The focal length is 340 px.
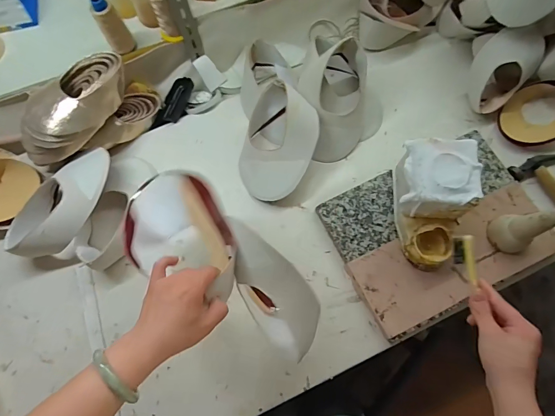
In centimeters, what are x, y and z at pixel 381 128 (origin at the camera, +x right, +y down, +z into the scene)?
(22.8, -17.4, 74.3)

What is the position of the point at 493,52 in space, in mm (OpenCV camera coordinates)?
(424, -304, 666)

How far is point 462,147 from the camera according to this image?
56.5cm

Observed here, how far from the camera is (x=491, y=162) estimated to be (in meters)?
0.692

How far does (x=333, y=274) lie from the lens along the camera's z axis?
2.153ft

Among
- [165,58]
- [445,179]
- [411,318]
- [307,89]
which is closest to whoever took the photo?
[445,179]

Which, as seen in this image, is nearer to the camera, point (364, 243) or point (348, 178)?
point (364, 243)

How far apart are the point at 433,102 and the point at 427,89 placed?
0.121 feet

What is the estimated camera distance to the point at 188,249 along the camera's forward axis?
679mm

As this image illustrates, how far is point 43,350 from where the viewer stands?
615mm

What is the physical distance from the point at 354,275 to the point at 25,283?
0.637 m

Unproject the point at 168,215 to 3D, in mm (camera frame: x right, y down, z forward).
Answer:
(-162, 11, 508)

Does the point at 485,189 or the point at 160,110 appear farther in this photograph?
the point at 160,110

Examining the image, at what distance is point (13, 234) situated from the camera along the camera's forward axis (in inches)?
24.55

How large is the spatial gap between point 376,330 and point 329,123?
0.412 meters

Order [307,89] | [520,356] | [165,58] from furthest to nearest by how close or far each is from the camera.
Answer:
[165,58] → [307,89] → [520,356]

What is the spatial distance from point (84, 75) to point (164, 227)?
1.257 ft

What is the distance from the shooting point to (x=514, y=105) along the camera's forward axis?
0.752 m

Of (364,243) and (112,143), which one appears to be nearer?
(364,243)

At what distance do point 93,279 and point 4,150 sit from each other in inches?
13.73

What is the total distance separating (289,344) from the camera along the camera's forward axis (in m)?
0.501

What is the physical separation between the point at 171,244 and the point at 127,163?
0.663 feet

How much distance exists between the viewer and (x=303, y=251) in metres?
0.669
